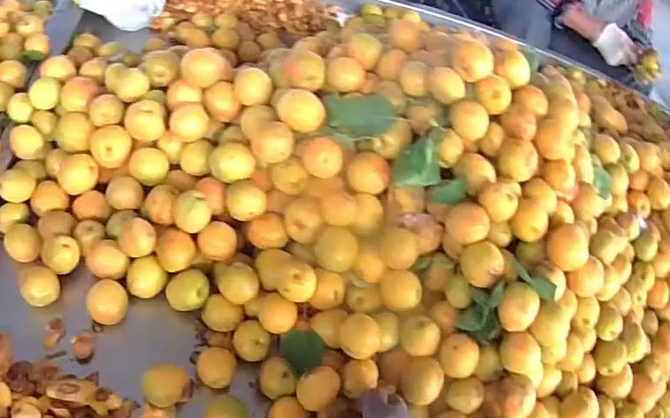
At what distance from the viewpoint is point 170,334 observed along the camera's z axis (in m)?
0.58

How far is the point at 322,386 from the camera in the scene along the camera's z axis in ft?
1.66

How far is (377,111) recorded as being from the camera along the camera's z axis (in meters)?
0.60

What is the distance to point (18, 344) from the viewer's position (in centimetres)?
50.5

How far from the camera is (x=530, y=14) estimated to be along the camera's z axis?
1450 mm

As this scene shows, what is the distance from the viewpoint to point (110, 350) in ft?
1.73

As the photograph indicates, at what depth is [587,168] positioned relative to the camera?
684mm

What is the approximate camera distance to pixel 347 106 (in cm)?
60.3

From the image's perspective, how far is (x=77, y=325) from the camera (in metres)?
0.54
